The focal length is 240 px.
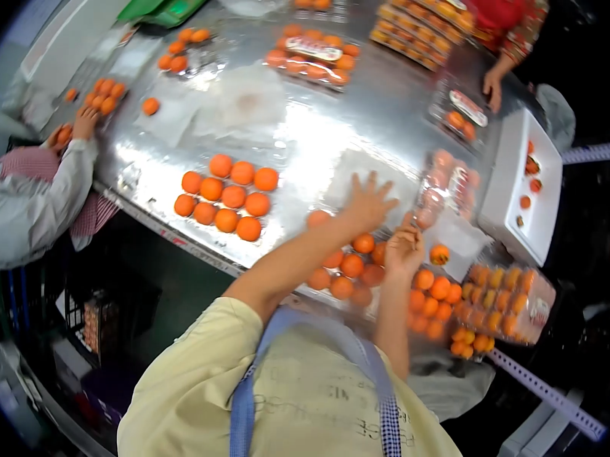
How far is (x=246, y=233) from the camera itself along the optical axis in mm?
465

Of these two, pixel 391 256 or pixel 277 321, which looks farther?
pixel 391 256

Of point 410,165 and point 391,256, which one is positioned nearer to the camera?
point 391,256

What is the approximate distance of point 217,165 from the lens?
1.523 ft

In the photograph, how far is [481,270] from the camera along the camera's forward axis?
0.478 meters

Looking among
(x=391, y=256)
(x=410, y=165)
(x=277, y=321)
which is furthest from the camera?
(x=410, y=165)

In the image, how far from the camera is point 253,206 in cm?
47.4

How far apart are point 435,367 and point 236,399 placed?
97.6 cm

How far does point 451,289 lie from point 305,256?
1.343 feet

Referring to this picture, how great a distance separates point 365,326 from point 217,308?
335 mm

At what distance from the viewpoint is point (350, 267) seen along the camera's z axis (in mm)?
482

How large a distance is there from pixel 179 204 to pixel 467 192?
0.672m

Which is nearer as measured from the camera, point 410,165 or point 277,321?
point 277,321

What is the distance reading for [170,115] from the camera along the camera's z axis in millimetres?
461

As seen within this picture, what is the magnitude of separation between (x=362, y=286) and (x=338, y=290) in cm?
5.9

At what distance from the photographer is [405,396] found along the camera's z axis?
0.750 feet

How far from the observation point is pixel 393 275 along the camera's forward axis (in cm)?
39.2

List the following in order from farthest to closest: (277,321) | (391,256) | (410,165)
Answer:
(410,165)
(391,256)
(277,321)

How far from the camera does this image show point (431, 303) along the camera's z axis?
49.6 cm

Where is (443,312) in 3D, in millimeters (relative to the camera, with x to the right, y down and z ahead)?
(354, 217, 498)

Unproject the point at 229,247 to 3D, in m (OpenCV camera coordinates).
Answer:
(-0.163, 0.042, 0.492)

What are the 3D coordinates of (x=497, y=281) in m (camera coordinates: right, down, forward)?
(0.453, 0.127, 0.407)

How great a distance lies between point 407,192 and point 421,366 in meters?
0.777
